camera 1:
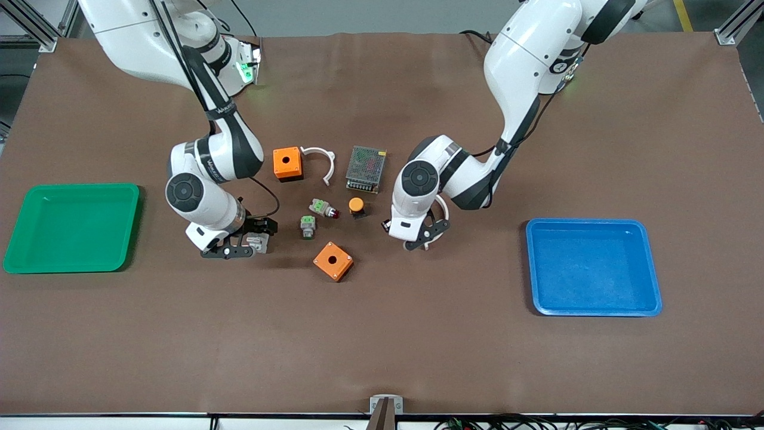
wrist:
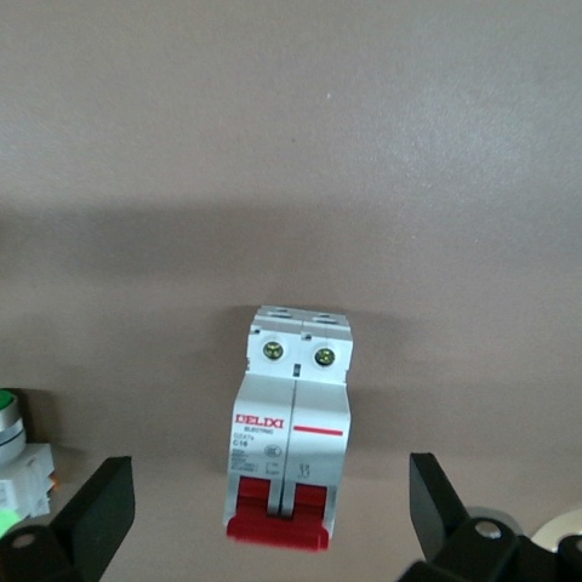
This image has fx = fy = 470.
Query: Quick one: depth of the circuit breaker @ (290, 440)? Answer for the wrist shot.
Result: 145 millimetres.
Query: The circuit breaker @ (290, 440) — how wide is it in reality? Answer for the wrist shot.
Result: 36 millimetres.
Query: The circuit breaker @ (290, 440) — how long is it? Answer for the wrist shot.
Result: 86 millimetres.
